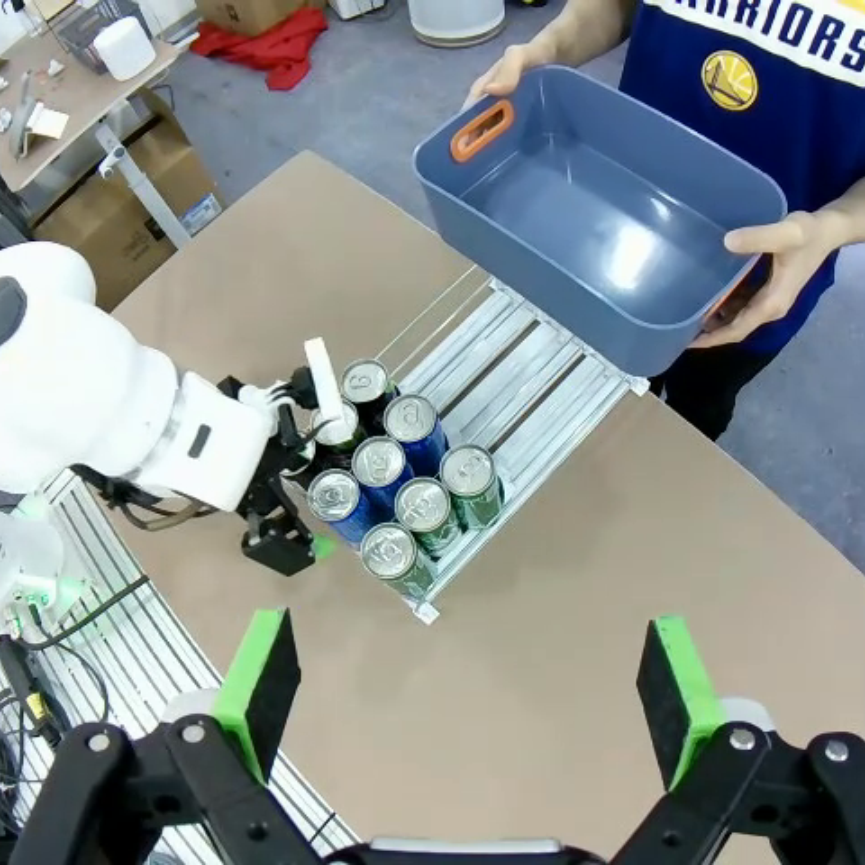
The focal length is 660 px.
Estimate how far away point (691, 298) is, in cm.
53.4
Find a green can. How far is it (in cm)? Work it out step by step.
Location: (469, 476)
Edge pixels: (450, 494), (498, 477)
Apparent size = √((498 - 450)² + (494 - 477)²) = 51 px
Physical size ≈ 4.6 cm
Depth = focal length × physical size / apparent size = 660 × 4.6 / 51 = 59.5 cm
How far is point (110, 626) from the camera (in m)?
0.87
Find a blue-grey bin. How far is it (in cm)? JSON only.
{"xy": [577, 193], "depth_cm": 59.5}
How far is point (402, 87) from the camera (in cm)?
222.9
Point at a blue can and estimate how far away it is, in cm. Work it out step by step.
Location: (409, 418)
Edge pixels: (402, 447), (439, 421)
Apparent size = √((439 - 402)² + (447 - 421)²) = 45 px
Physical size ≈ 4.3 cm
Depth = focal length × physical size / apparent size = 660 × 4.3 / 45 = 63.1 cm
